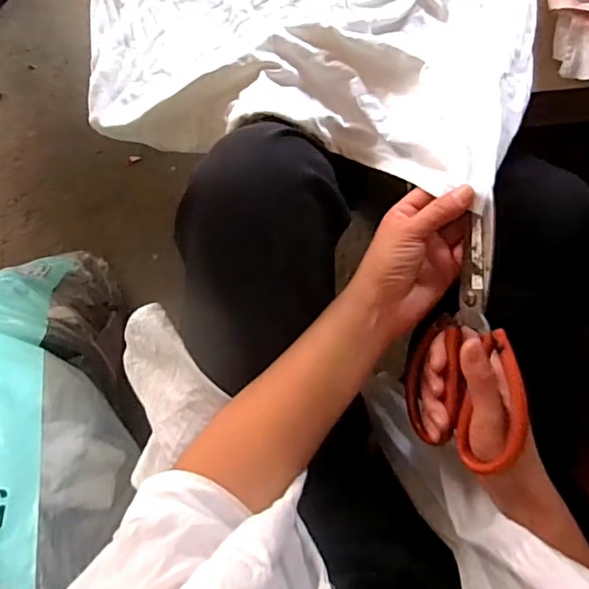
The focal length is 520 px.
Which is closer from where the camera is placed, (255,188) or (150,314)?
(255,188)

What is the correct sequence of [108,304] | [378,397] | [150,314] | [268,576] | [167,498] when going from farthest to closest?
1. [108,304]
2. [378,397]
3. [150,314]
4. [167,498]
5. [268,576]

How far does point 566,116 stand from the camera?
690 mm

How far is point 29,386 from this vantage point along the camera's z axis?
579 millimetres

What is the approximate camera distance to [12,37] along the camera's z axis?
94.0cm

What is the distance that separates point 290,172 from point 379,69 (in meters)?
0.156

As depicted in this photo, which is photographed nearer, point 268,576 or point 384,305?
point 268,576

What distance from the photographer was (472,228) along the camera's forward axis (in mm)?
401

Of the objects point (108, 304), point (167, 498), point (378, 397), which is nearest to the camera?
point (167, 498)

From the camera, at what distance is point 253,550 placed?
305 mm

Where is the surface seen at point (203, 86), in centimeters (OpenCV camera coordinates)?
(-8.7, -20.0, 47.0)

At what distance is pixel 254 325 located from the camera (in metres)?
0.430

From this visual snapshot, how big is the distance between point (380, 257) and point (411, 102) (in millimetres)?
168

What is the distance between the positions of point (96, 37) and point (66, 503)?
507 mm

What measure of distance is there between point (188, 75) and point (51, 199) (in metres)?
0.577

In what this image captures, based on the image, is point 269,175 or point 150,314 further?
point 150,314

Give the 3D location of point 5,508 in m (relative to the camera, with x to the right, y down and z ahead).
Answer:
(-0.233, 0.166, 0.460)

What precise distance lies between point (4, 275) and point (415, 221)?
684mm

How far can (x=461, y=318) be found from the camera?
41.2cm

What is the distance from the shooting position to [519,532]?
380 mm

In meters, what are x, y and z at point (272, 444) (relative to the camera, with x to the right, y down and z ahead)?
(-0.016, 0.102, 0.398)

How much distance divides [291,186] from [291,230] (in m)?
0.035

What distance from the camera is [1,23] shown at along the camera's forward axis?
0.935m
